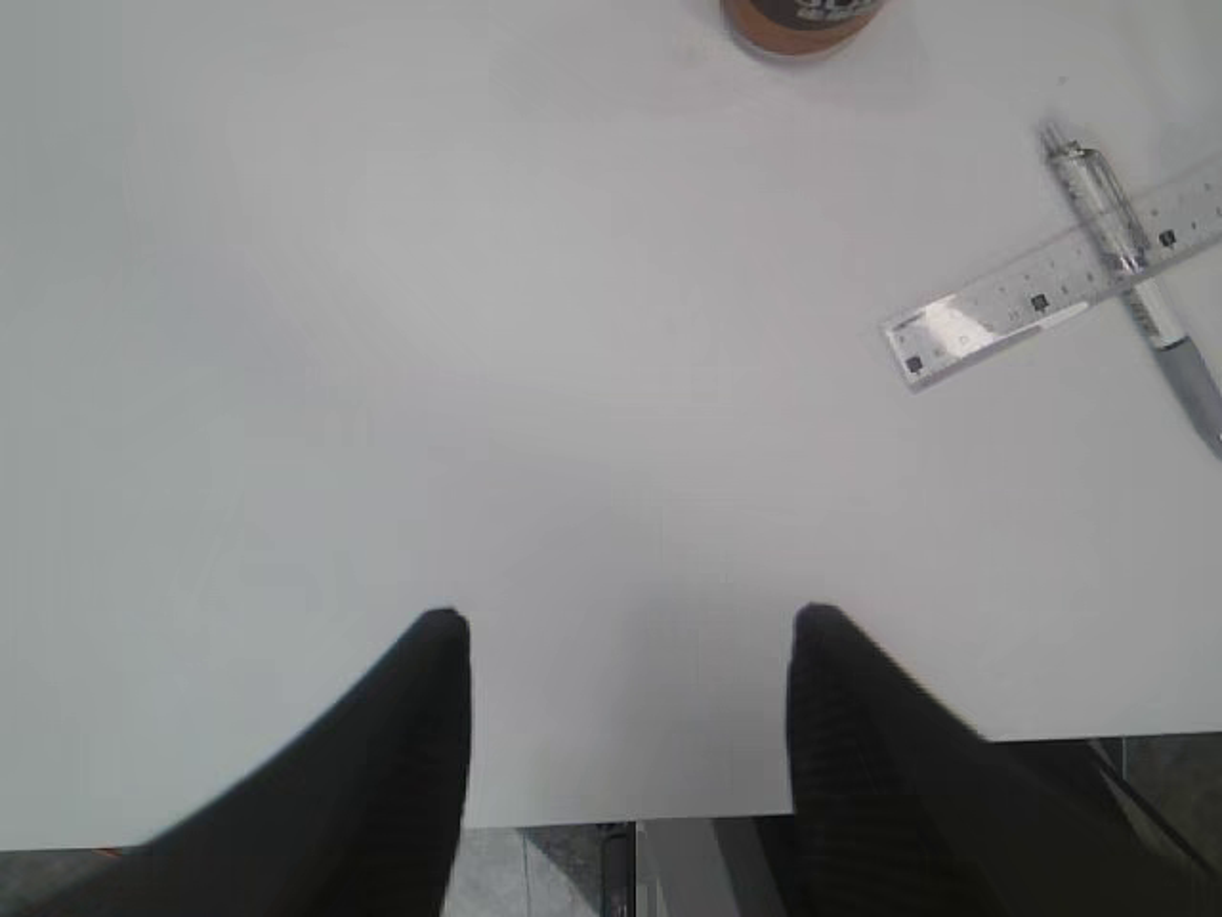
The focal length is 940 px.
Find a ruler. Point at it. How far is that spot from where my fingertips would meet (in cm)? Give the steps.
Where the fingertips would meet: at (630, 676), depth ≈ 12.0 cm
Ruler: at (1051, 285), depth ≈ 35.1 cm
Forward = object depth - fingertip depth = 35.1 - 12.0 = 23.1 cm
Right of the fingertips ≈ 16.0 cm
Down from the fingertips ≈ -8.5 cm
Total distance = √(forward² + right² + down²) = √(23.1² + 16.0² + (-8.5)²) = 29.4 cm
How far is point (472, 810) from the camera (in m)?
0.36
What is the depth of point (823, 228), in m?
0.35
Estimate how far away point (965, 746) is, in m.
0.09
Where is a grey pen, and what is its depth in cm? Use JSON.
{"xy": [1089, 180], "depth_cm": 34.6}
